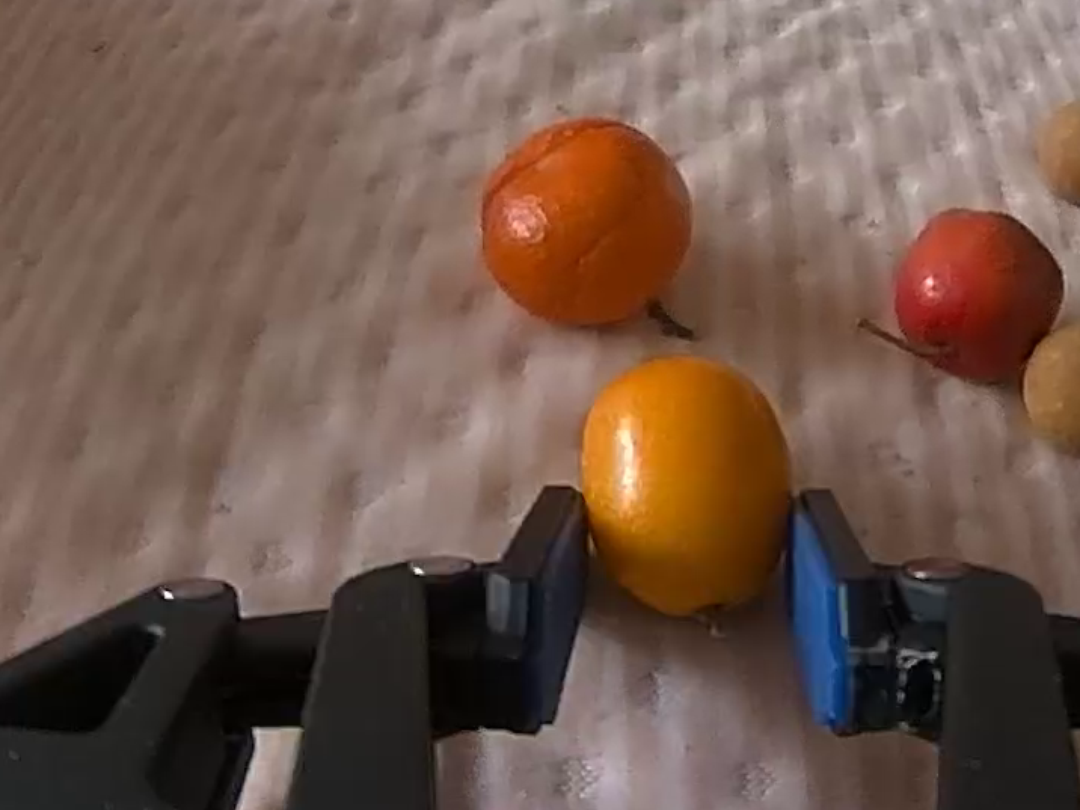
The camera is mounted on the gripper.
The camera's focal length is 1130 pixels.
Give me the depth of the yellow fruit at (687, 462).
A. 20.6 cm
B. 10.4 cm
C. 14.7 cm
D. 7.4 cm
C
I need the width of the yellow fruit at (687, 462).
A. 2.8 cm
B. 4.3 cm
A
